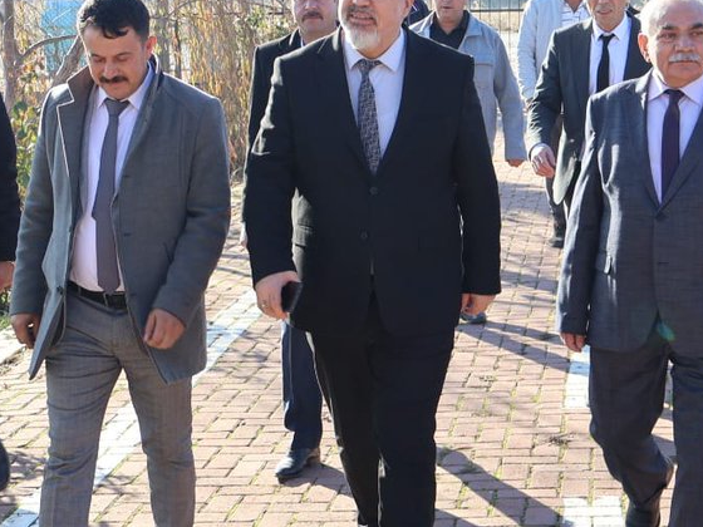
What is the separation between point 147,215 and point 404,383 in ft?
3.09

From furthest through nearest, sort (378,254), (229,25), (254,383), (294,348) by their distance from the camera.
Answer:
(229,25) → (254,383) → (294,348) → (378,254)

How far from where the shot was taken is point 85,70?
508 centimetres

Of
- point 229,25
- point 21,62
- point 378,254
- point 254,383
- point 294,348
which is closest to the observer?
point 378,254

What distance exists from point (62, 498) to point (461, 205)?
1.50m

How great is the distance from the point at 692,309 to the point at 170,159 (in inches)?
66.0

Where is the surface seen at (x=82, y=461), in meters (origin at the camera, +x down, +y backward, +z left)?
(0.60, -4.96, 0.82)

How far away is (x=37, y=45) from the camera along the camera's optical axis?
10.9 meters

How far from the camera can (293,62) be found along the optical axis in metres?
4.85

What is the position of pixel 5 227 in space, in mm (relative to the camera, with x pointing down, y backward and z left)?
(-139, -6068, 1302)

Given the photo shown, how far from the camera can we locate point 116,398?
8.02 m

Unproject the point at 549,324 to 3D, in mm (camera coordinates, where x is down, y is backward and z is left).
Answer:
(361, -9310, -1169)

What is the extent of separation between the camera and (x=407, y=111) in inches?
185

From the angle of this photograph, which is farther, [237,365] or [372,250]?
[237,365]

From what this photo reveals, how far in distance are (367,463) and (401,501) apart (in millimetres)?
332

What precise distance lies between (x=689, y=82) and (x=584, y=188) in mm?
512

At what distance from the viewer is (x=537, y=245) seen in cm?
1210

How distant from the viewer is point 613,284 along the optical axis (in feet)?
16.3

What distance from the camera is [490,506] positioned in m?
6.06

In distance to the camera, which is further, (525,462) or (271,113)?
(525,462)

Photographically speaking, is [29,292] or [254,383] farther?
[254,383]

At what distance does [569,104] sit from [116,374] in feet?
12.2

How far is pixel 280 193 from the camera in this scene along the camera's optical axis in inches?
191
